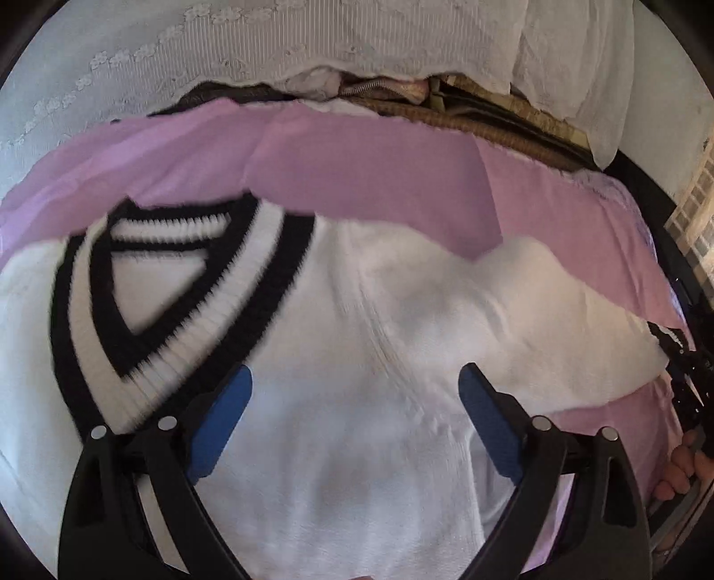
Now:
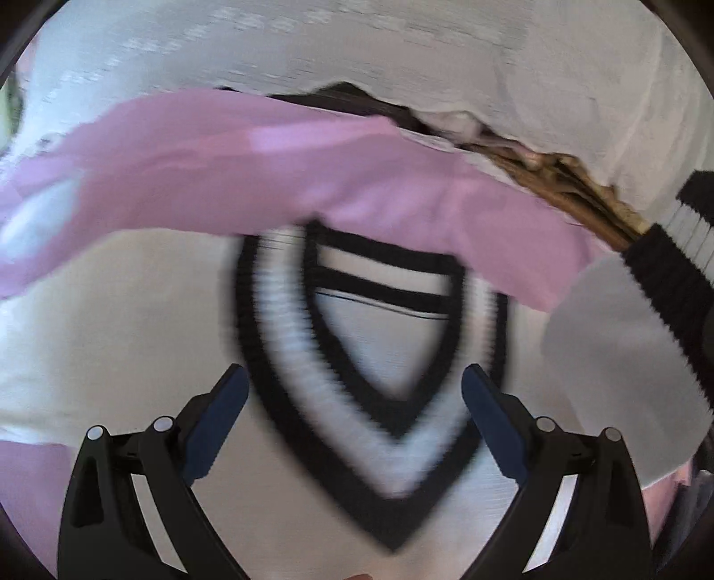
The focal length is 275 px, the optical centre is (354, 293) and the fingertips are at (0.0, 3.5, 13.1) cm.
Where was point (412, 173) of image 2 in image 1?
[229, 136]
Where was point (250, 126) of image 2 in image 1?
[106, 147]
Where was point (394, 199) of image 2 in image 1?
[205, 163]
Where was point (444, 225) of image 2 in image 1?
[249, 170]
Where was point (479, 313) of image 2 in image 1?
[265, 240]
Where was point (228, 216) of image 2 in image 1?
[73, 225]
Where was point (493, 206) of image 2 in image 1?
[321, 139]
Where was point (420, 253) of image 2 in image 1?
[214, 202]
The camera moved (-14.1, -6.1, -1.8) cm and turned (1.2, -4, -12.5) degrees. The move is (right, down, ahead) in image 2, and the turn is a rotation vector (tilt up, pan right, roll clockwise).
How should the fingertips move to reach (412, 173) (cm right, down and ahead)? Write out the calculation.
Match in image 1: (229, 136)
Lens distortion: too large to triangulate
Depth by eye ≈ 27.6 cm
Right of the camera ≈ 6.3 cm
Down from the camera ≈ -13.2 cm
From the fingertips = (right, down, depth) - fingertips = (6.3, -13.2, 27.6) - (0.0, 3.5, 13.1) = (6.3, -16.7, 14.5) cm
Between the fingers? no
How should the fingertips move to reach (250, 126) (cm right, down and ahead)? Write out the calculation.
Match in image 1: (106, 147)
Lens distortion: too large to triangulate
Depth by eye ≈ 24.3 cm
Right of the camera ≈ -11.4 cm
Down from the camera ≈ -18.1 cm
From the fingertips = (right, down, depth) - fingertips = (-11.4, -18.1, 24.3) - (0.0, 3.5, 13.1) = (-11.4, -21.6, 11.2) cm
Between the fingers? no
